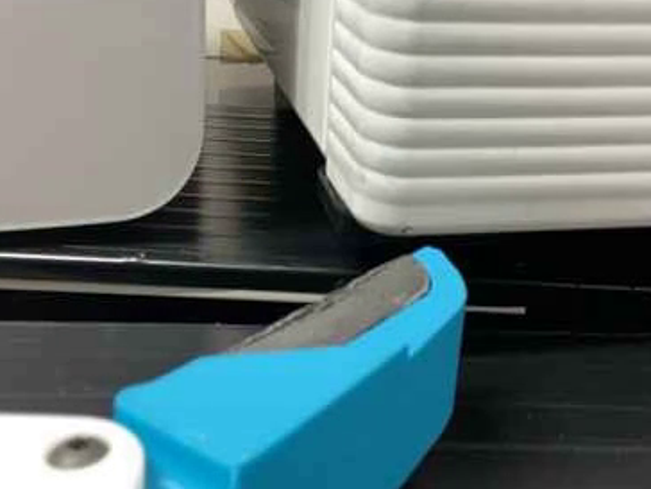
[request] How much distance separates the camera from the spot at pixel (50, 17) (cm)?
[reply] Its depth is about 24.6 centimeters.
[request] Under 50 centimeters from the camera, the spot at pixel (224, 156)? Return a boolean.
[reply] true
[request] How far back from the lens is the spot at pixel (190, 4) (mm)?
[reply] Close to 254 millimeters.
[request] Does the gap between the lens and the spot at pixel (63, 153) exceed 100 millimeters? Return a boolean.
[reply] true
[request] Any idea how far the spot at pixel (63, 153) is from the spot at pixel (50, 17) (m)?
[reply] Best guess: 0.047 meters.
